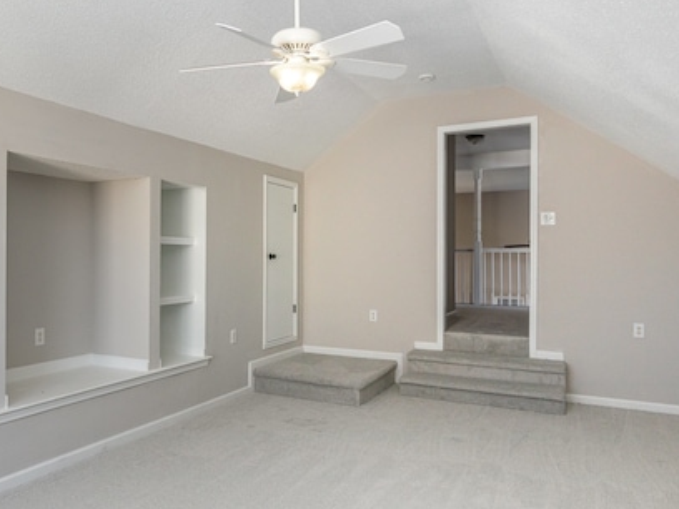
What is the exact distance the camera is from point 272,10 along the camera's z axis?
3293 mm

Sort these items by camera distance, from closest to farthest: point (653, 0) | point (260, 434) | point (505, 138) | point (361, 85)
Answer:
point (653, 0) → point (260, 434) → point (361, 85) → point (505, 138)

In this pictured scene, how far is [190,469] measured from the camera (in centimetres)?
326

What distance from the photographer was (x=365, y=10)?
3406mm

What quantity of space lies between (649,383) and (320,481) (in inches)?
128

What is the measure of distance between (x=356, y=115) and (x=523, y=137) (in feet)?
10.5

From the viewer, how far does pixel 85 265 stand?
4185mm

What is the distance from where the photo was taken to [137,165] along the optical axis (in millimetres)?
3801

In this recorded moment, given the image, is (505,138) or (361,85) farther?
(505,138)

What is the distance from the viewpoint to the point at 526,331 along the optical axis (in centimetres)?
580

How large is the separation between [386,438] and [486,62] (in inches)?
122

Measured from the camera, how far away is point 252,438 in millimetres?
3901

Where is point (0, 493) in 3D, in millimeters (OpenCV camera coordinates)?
(-1869, 1322, 2801)

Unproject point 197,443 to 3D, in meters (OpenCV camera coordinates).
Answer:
(-1.01, 1.33, 3.74)

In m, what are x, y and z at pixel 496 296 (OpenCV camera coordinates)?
(2.42, 0.67, 9.01)

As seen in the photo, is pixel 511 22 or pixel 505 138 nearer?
pixel 511 22

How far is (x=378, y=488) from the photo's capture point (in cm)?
315

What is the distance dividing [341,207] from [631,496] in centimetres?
369

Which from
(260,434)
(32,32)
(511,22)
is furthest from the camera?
(260,434)

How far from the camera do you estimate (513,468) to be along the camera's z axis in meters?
3.55

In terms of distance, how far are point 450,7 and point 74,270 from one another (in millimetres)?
3300

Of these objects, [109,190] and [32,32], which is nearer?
[32,32]

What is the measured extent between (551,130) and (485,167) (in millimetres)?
3114
